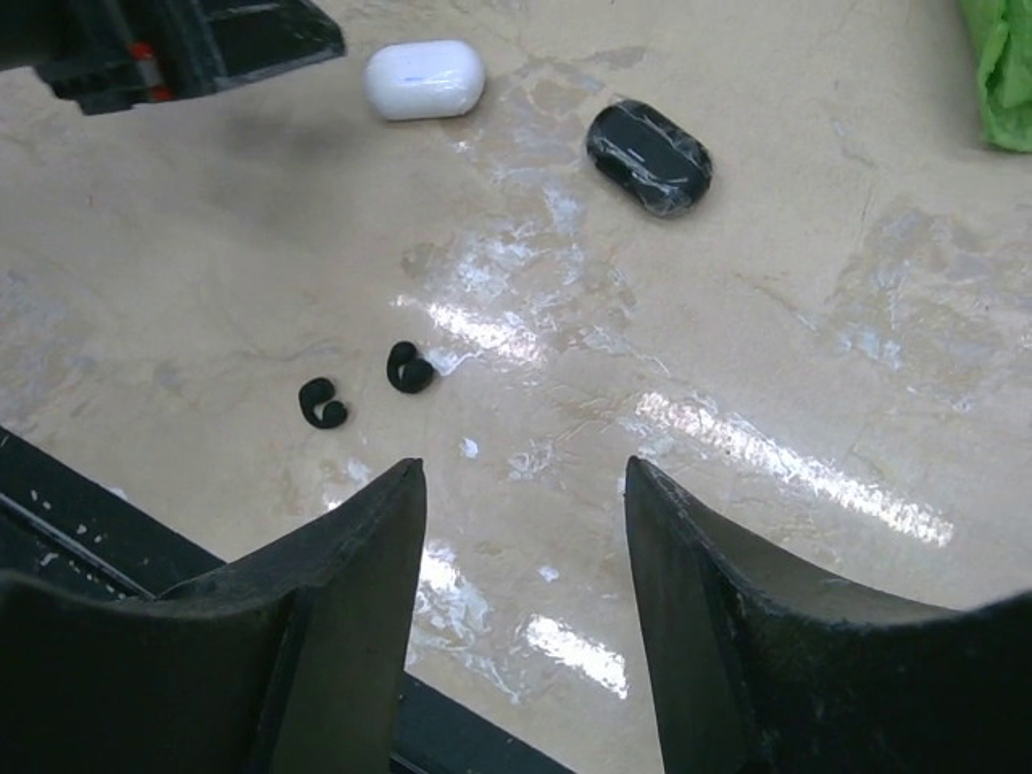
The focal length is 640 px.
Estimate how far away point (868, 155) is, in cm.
29.8
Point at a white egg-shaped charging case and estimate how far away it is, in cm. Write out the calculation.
Pixel: (431, 79)
Edges: (364, 84), (484, 75)
Size in the image = √((484 − 364)² + (84 − 75)²) = 120 px
True size ≈ 6.5 cm
Distance = focal length × true size ÷ size in the image = 640 × 6.5 ÷ 120 = 34.7 cm
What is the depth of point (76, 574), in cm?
33.8
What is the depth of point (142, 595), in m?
0.331
